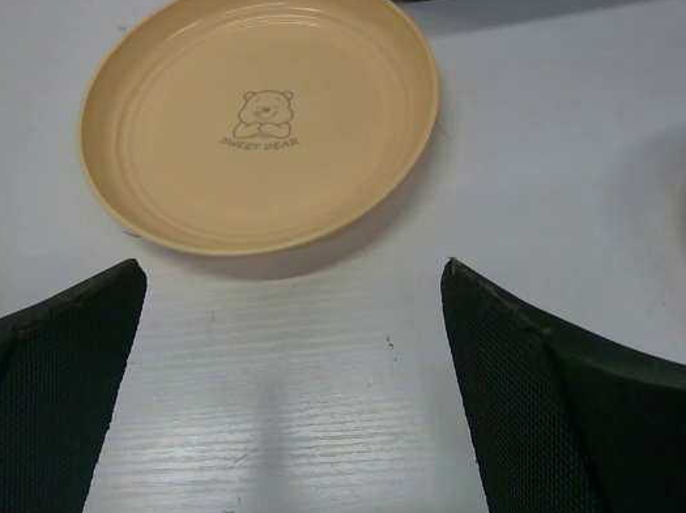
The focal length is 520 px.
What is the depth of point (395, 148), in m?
0.270
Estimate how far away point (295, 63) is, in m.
0.314
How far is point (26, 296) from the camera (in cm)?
26.3
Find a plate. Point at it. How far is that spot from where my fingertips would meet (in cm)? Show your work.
Where the fingertips would meet: pixel (288, 267), depth ~ 14.9 cm
Plate: pixel (267, 106), depth ~ 30.1 cm
Ahead = object depth - fingertip depth = 30.1 - 14.9 = 15.2 cm
Right of the fingertips ~ -1.9 cm
Down from the fingertips ~ -7.7 cm
Distance = sqrt(ahead**2 + right**2 + down**2) = sqrt(15.2**2 + (-1.9)**2 + (-7.7)**2) = 17.1 cm
